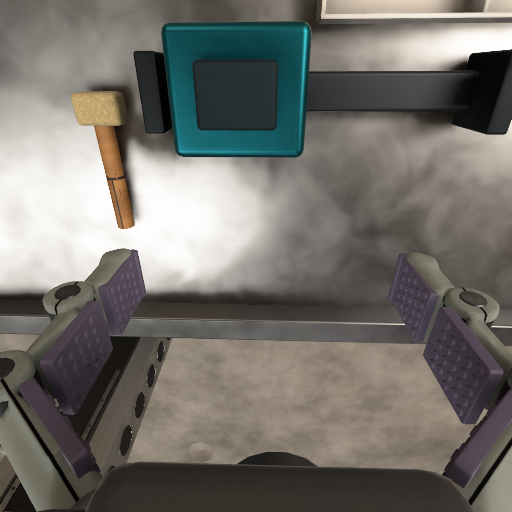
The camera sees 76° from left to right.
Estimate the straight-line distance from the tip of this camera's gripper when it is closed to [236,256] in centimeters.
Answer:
21.1

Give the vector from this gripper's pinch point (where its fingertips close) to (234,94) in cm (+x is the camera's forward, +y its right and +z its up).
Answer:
(6.3, -1.8, 10.7)

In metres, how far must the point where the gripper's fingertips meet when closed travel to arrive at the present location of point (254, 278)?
0.223

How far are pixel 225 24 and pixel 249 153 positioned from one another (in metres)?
0.075

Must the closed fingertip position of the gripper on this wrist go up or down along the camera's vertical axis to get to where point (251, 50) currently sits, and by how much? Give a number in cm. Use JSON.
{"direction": "up", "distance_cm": 13.2}

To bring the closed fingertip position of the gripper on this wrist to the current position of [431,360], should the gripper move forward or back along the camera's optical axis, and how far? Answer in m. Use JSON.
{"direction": "back", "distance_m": 0.033}

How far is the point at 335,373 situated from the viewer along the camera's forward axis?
167.7 centimetres

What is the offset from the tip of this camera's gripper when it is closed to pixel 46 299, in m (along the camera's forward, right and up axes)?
(-0.036, -0.071, -0.007)

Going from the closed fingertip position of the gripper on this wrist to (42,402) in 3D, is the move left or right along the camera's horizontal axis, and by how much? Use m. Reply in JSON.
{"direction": "left", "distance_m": 0.052}

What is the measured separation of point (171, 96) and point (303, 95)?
0.281 ft

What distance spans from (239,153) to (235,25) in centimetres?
7.4

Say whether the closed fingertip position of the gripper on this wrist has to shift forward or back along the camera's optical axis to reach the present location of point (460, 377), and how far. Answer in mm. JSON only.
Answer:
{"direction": "back", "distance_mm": 47}

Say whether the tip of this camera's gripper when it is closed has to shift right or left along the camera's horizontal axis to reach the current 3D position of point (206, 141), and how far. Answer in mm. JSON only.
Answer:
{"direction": "left", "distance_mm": 39}

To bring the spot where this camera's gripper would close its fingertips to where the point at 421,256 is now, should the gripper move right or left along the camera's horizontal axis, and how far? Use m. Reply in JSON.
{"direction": "right", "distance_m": 0.060}

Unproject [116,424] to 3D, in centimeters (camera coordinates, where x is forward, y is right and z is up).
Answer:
(68.3, -29.1, -35.2)

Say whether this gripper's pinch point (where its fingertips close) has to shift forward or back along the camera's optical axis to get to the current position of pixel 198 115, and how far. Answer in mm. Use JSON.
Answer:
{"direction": "forward", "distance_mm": 70}

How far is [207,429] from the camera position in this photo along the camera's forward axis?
1948 mm

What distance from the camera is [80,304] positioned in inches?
4.10

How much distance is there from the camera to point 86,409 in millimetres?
714

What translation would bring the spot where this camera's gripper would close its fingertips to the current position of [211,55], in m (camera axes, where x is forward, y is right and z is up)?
(0.061, -0.032, 0.130)
